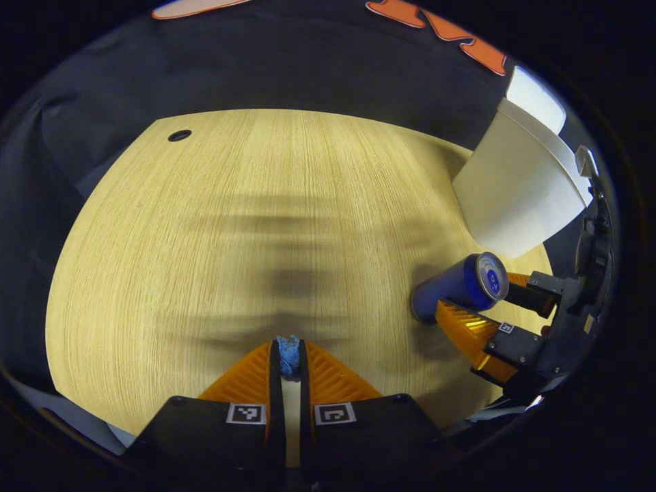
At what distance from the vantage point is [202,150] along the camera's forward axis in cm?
27.5

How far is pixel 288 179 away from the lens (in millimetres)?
271

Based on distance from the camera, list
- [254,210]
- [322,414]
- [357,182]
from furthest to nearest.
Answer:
[357,182] → [254,210] → [322,414]

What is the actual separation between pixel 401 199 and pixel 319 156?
0.141 m

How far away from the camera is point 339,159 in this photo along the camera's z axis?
1.031ft

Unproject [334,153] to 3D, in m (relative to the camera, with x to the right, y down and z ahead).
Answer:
(0.016, -0.166, 0.320)

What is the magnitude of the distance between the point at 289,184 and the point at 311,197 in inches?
1.40

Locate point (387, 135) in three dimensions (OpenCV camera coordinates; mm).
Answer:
(135, -259, 397)

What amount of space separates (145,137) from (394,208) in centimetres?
49.6

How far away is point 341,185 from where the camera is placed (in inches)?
11.23

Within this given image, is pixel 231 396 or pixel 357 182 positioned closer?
pixel 231 396

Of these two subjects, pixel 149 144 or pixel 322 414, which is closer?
pixel 322 414

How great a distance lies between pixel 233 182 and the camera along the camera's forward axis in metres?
0.251

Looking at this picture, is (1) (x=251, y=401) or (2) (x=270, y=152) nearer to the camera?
(1) (x=251, y=401)

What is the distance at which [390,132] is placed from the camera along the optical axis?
1.340 feet

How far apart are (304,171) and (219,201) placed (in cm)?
12.3

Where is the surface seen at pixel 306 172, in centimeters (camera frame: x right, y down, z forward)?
(-2.6, -11.4, 28.4)

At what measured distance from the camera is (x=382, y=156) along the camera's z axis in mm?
346

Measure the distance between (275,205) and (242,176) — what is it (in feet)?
0.235

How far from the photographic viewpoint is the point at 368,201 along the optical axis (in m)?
0.281

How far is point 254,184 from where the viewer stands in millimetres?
257

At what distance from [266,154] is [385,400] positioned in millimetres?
336

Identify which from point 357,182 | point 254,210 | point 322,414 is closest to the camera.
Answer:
point 322,414
